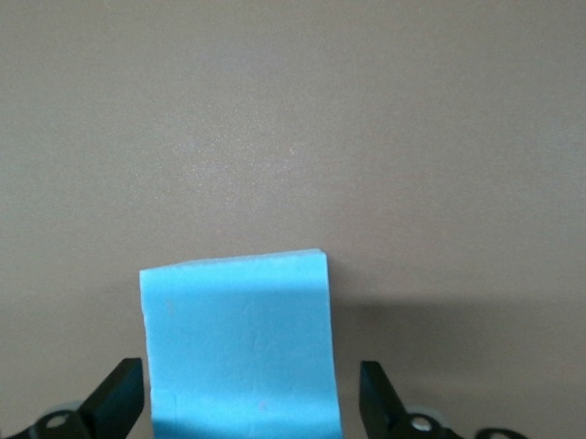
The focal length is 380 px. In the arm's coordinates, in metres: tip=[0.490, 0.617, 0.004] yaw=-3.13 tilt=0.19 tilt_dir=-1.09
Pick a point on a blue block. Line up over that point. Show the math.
Blue block: pixel (243, 358)
Going straight down, the gripper lands at: (254, 368)
Offset right in the image: about 0.004 m
Offset up in the image: about 0.019 m
Image right, in the arm's axes = (cos(yaw), sin(yaw)) = (cos(-3.13), sin(-3.13)) = (-1.000, -0.012)
Image up, in the arm's axes = (-sin(yaw), cos(yaw)) = (0.012, -1.000)
Move = offset right * image right + offset up * image up = 0.004 * (-1.000, -0.012) + 0.019 * (0.012, -1.000) = (-0.004, -0.019) m
Goal = tip + move = (0.490, 0.617) + (-0.004, -0.019) = (0.486, 0.598) m
Distance to move = sqrt((-0.004)^2 + (-0.019)^2) = 0.019 m
Lined up already (within 0.02 m)? 0.019 < 0.02, so yes
